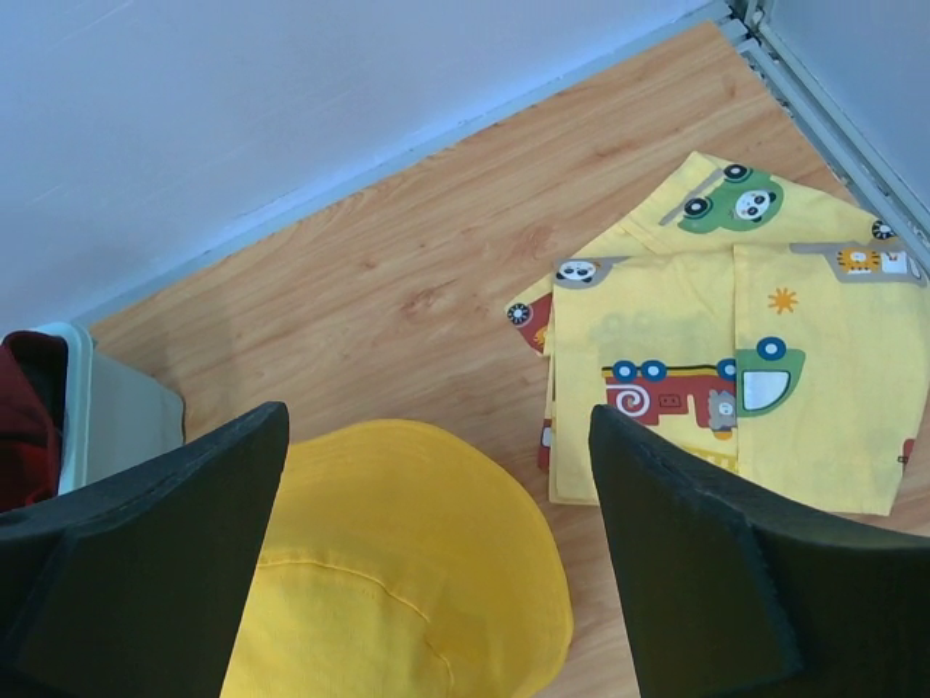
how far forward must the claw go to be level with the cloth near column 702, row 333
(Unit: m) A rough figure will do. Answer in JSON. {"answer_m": 0.21}
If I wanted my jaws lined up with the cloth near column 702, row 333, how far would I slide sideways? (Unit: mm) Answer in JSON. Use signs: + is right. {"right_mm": 193}
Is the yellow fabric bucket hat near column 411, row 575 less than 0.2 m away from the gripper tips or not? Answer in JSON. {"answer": true}
